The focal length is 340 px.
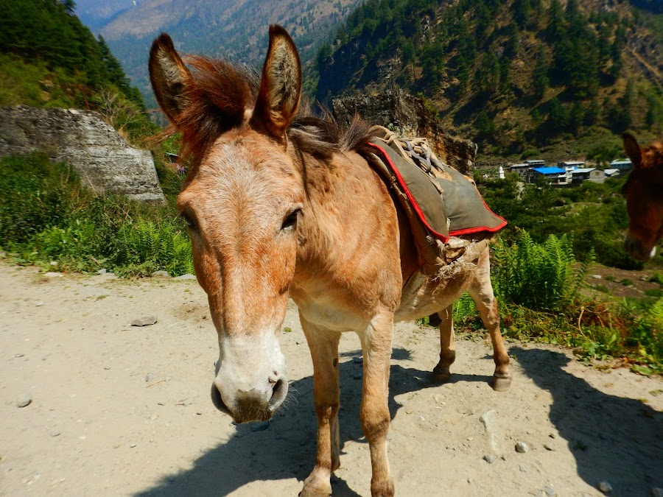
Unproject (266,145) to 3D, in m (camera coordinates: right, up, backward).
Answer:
(-0.32, 0.50, -1.62)

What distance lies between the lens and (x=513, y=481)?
2510 millimetres

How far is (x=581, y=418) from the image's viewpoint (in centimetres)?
313

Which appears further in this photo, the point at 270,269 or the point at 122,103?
the point at 122,103

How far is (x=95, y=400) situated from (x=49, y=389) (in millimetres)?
578

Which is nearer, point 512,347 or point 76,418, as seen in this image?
point 76,418

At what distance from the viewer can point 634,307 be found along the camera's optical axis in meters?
4.70

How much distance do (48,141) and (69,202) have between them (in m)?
4.17

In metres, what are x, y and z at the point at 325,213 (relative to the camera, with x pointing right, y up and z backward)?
(-0.04, 0.21, -1.95)

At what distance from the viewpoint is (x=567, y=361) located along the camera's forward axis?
13.4 ft

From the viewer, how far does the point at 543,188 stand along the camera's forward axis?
11.0 m

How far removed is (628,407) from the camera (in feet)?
10.6

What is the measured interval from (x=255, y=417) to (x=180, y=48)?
9.66ft

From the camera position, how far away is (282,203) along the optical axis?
1.47 m

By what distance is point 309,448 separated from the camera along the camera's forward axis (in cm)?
301

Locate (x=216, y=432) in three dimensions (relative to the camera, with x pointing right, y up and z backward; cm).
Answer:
(-108, -173, -316)

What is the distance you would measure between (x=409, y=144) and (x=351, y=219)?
4.59 feet

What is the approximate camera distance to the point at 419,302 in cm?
281

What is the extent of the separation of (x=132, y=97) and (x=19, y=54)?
10.6 m

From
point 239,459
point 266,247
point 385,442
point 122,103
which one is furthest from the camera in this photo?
point 122,103

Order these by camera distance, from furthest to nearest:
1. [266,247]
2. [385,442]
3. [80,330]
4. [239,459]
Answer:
1. [80,330]
2. [239,459]
3. [385,442]
4. [266,247]

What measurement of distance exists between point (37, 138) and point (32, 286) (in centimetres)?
750

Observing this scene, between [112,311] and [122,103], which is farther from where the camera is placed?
[122,103]
